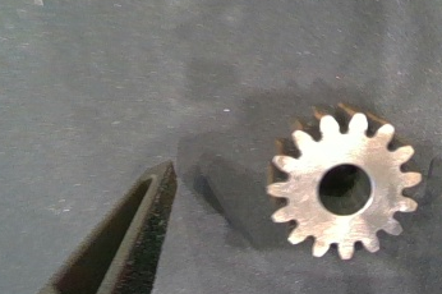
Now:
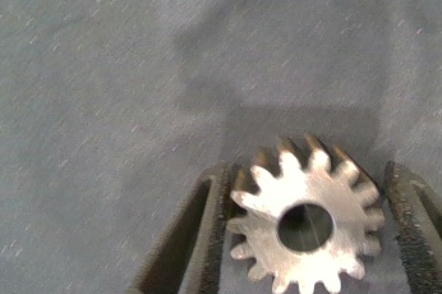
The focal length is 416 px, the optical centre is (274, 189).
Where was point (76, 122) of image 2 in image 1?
[133, 80]
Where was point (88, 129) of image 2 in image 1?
[145, 88]
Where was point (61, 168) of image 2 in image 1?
[116, 125]
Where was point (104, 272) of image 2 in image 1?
hidden
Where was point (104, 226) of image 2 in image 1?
hidden
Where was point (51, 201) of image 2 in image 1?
[104, 158]
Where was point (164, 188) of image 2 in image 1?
[215, 149]
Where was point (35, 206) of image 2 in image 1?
[87, 163]
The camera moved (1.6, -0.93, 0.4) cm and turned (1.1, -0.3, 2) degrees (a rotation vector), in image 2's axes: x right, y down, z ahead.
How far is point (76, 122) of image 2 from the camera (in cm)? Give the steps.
In image 1: (133, 80)
Lens distortion: small
Corrected for the turn = (133, 80) rotated by (-1.1, 0.3, -2) degrees = (133, 94)
Disparity in x = 133 - 76 = 57 px
Pixels from centre = 133 - 274 = -141 px
Depth = (focal length * move right - pixels from centre * move ahead) / disparity = (416 * 1.6 - (-141) * 0.4) / 57 = (665.6 - (-56.4)) / 57 = 722 / 57 = 12.7 cm
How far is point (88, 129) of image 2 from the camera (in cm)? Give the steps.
In image 1: (145, 88)
Lens distortion: small
Corrected for the turn = (145, 88) rotated by (-1.1, 0.3, -2) degrees = (145, 101)
Disparity in x = 145 - 88 = 57 px
Pixels from centre = 145 - 274 = -129 px
Depth = (focal length * move right - pixels from centre * move ahead) / disparity = (416 * 1.6 - (-129) * 0.4) / 57 = (665.6 - (-51.6)) / 57 = 717.2 / 57 = 12.6 cm
